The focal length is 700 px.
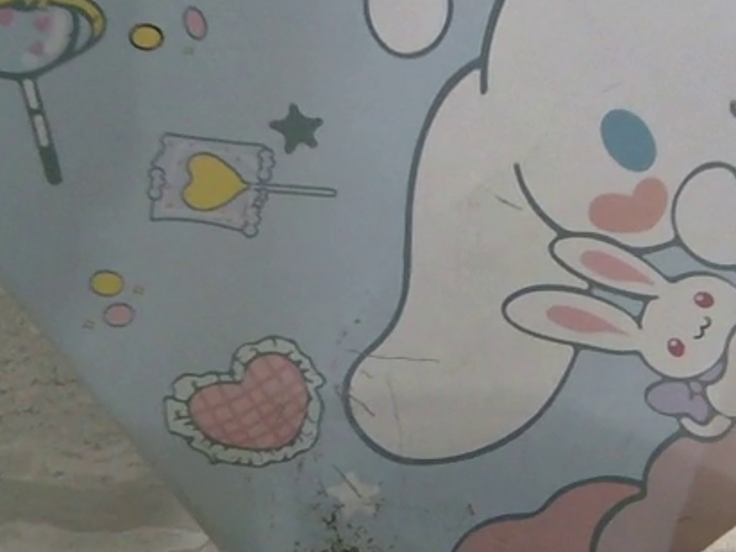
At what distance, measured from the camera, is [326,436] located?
8.8cm

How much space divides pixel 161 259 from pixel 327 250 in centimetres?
2.0

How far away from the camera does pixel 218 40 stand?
8.5 cm

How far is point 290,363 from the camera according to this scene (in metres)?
0.087

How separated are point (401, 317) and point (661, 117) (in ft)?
0.132

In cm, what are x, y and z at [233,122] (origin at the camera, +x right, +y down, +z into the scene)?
(-1.6, -1.8, 8.6)

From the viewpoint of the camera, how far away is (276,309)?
0.285 feet

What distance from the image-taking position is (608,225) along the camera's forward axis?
8.7cm

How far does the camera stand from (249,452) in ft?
0.288

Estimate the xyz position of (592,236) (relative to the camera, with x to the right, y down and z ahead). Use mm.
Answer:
(28, -5, 87)

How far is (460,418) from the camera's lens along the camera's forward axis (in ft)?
0.287

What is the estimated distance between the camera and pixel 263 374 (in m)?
0.087

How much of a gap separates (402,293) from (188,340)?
0.027 metres

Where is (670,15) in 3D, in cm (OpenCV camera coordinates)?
(3.6, -3.1, 8.5)

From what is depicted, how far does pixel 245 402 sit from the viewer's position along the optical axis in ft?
0.286

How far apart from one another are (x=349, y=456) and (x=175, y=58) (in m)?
0.053

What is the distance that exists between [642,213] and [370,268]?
0.034m
